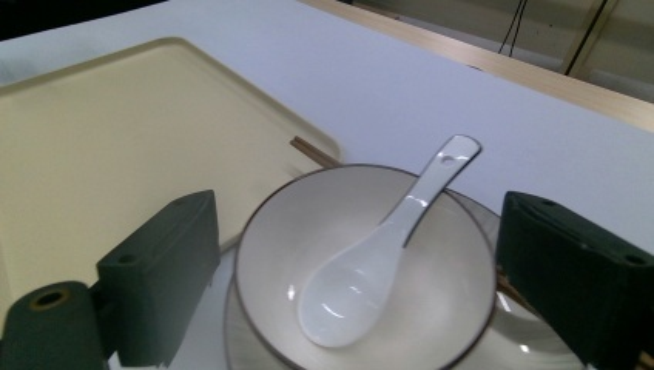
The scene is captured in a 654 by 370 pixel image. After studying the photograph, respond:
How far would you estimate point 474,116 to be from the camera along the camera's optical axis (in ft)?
1.127

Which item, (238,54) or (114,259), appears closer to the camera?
(114,259)

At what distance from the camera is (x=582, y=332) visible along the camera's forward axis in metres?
0.068

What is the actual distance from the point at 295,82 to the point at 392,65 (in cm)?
12.6

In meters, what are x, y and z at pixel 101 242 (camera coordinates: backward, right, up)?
(-0.246, -0.166, -0.043)

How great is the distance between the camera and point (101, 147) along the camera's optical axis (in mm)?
327

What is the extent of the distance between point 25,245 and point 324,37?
41.8 centimetres

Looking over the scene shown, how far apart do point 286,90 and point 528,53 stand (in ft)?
4.362

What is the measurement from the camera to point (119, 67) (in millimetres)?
445

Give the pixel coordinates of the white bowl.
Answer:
(429, 281)

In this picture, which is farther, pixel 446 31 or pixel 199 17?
pixel 446 31

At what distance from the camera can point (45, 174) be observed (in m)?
0.302

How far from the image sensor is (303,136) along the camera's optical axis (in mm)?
322

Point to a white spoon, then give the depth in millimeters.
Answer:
(386, 247), 177 millimeters

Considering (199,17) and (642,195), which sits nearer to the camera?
(642,195)

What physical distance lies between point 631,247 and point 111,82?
0.499m

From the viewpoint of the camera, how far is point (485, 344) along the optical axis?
0.185 m

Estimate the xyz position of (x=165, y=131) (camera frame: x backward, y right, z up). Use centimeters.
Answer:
(-33.9, -16.3, 5.4)

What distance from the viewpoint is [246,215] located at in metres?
0.259
